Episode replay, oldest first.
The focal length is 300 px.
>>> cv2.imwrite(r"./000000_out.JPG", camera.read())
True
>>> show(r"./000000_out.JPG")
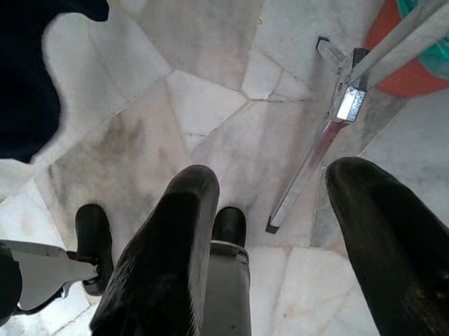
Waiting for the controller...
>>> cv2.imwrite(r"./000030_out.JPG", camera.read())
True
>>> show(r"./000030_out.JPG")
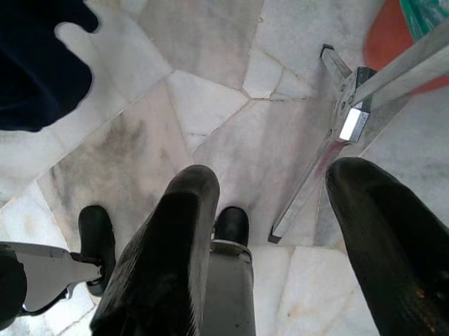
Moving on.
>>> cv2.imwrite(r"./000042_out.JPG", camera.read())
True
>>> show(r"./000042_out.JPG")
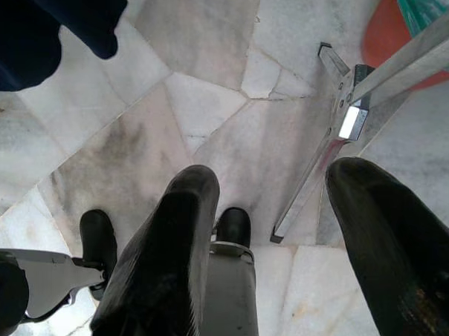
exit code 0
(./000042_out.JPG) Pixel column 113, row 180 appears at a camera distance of 632 millimetres.
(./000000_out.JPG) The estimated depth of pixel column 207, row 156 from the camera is 623 millimetres.
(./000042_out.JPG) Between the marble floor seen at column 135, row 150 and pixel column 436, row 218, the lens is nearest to pixel column 436, row 218.
